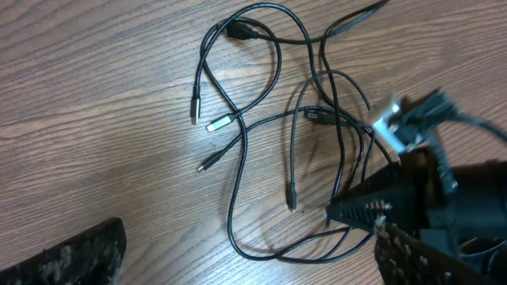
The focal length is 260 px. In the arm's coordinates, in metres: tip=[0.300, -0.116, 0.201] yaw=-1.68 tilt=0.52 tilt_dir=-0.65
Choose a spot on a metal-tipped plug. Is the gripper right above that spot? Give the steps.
Metal-tipped plug: pixel (226, 119)
Where the gripper would land: (202, 168)
Gap right in the image ≈ 0.026 m
Gap up in the image ≈ 0.057 m
Image right, in the arm's axes = (cos(yaw), sin(yaw)) = (cos(-1.68), sin(-1.68)) = (-0.109, -0.994)
Image up, in the arm's axes = (-sin(yaw), cos(yaw)) = (0.994, -0.109)
Move = gap right · image right + gap up · image up = 0.026 · (-0.109, -0.994) + 0.057 · (0.994, -0.109) = (0.054, -0.032) m
Target = tip + move = (0.300, -0.116) + (0.054, -0.032) = (0.354, -0.148) m
Length of the move = √(0.054² + (-0.032)²) = 0.063 m
Lined up (within 0.02 m)? 0.063 ≥ 0.02, so no
